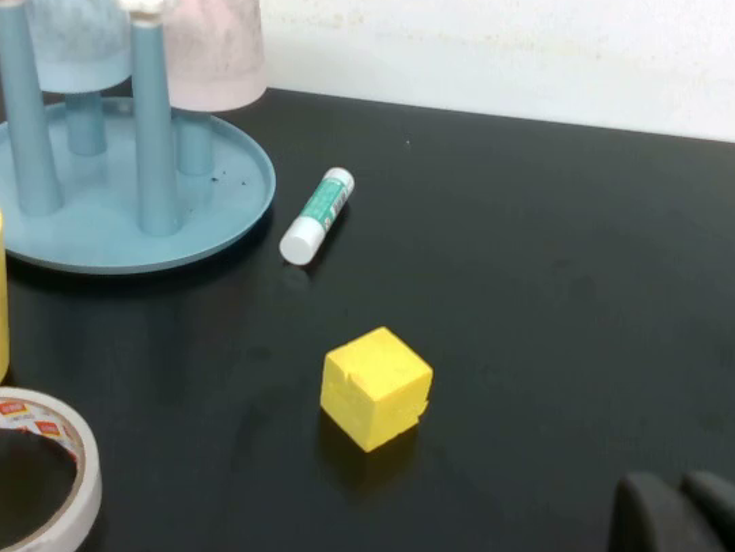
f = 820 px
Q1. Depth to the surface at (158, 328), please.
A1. 446mm

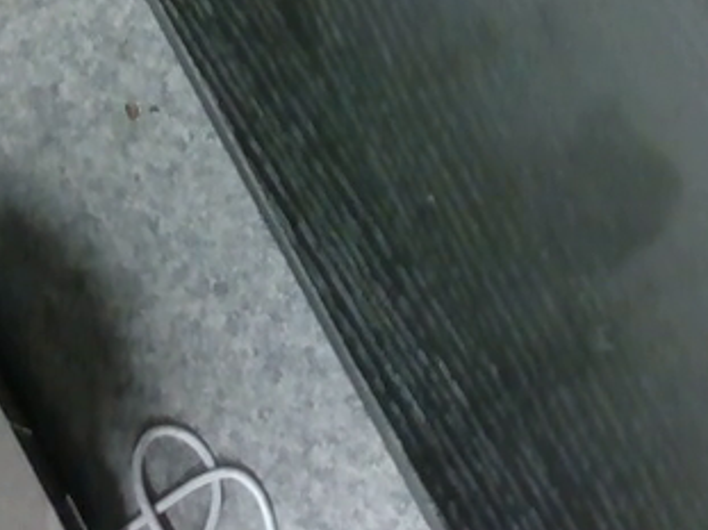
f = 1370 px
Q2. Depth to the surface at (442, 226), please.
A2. 404mm

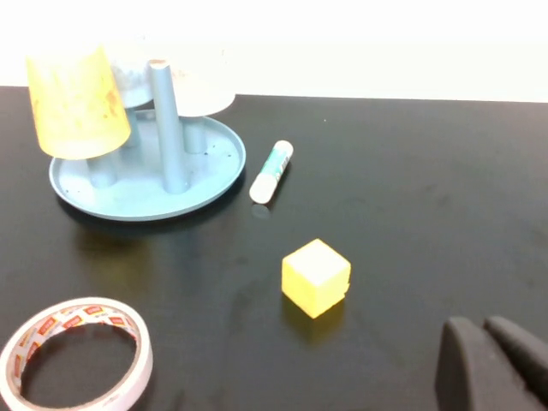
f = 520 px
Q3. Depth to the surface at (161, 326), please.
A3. 393mm

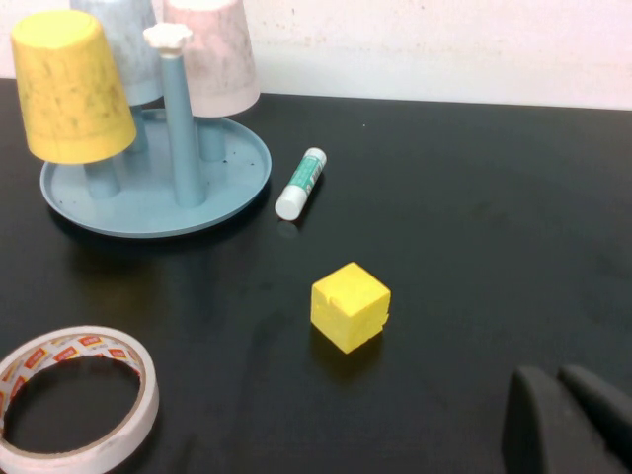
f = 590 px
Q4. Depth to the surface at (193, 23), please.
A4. 456mm

